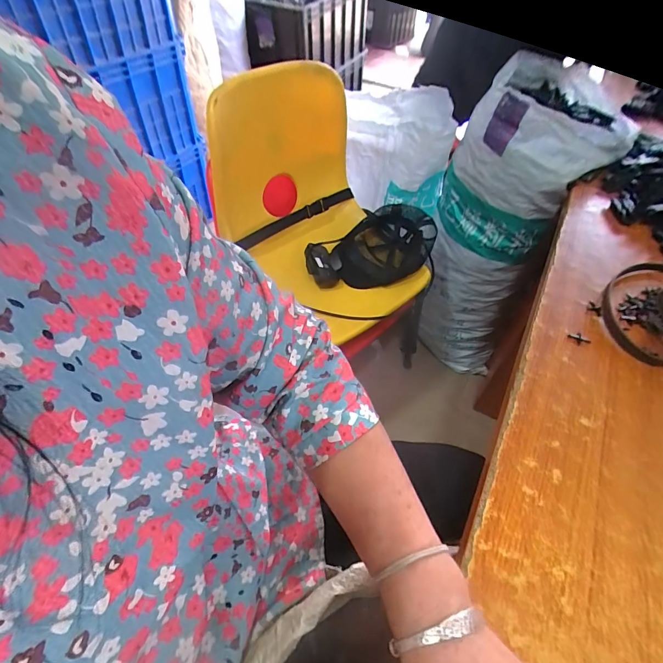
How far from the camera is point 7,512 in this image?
14.8 cm

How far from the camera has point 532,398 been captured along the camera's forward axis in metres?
0.402

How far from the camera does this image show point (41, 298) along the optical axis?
0.458 ft

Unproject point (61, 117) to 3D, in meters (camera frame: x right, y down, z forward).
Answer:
(-0.092, -0.073, 0.131)

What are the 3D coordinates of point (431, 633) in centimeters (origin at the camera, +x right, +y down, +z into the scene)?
(5.8, 17.7, 22.5)

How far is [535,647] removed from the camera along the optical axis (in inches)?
10.58

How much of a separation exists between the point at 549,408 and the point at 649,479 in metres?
0.098

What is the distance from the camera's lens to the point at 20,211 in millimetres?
130

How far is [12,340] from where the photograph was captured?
0.449ft

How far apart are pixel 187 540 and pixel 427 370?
104.1cm

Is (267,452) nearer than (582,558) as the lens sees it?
No

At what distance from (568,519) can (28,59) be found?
43.9cm

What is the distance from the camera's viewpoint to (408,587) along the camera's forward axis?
240 millimetres

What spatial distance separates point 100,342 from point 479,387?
1114 millimetres

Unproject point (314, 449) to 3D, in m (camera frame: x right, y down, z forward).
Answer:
(-0.013, 0.088, 0.286)

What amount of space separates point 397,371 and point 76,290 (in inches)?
44.66

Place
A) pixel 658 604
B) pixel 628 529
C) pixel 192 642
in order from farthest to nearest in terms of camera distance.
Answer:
pixel 628 529, pixel 658 604, pixel 192 642

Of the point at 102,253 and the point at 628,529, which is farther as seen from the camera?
the point at 628,529

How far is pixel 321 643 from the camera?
411mm

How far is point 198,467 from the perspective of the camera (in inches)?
8.23

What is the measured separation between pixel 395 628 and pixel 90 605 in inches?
6.75

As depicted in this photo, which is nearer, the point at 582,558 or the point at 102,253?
the point at 102,253

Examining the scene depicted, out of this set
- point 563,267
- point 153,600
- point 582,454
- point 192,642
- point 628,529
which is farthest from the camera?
point 563,267
